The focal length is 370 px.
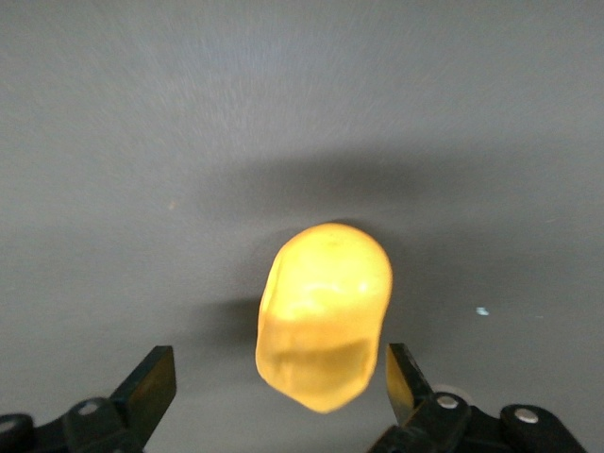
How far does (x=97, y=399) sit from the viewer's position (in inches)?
4.32

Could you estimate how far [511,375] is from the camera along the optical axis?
21.6 cm

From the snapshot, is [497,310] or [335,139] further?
[497,310]

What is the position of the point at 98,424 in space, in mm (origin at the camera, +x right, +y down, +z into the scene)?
(-55, 52, 97)

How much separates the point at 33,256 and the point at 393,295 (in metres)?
0.196

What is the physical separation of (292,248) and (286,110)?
67 millimetres

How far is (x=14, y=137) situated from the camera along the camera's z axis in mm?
178

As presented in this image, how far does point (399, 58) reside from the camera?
171 mm

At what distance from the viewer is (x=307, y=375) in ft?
0.546

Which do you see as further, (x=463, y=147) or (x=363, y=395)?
(x=363, y=395)

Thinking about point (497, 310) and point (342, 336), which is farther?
point (497, 310)

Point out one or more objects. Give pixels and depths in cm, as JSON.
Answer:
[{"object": "potato", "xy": [324, 316], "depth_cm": 16.0}]

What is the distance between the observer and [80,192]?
186mm

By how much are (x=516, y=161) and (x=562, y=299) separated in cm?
8.5

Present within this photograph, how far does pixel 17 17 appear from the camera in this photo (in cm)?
16.5

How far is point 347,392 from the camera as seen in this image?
0.170 meters

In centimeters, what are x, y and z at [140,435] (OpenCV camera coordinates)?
(-5.4, 6.7, 11.9)

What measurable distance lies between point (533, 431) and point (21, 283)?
239 millimetres
